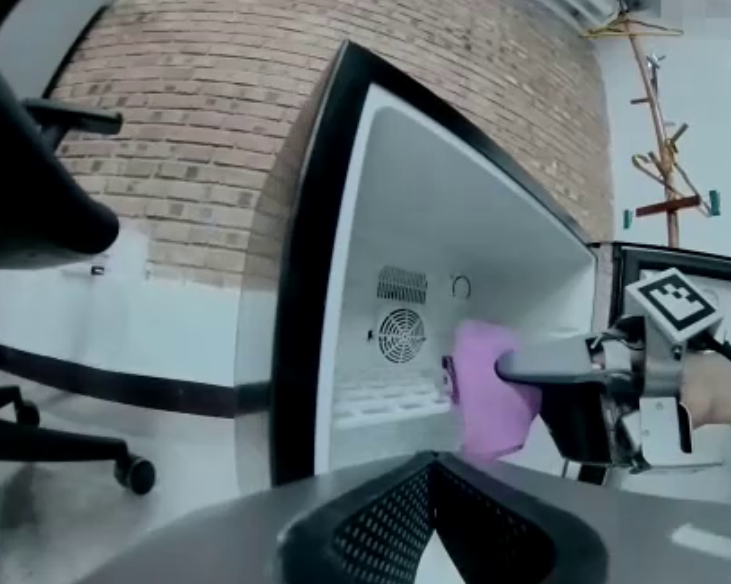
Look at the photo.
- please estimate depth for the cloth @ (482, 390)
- Around 7.5 inches.
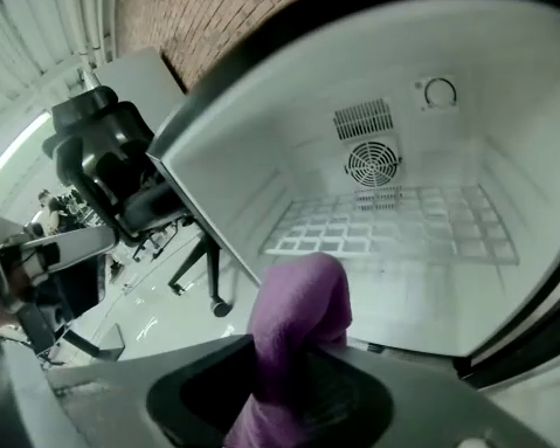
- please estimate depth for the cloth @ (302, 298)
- Around 3.6 inches.
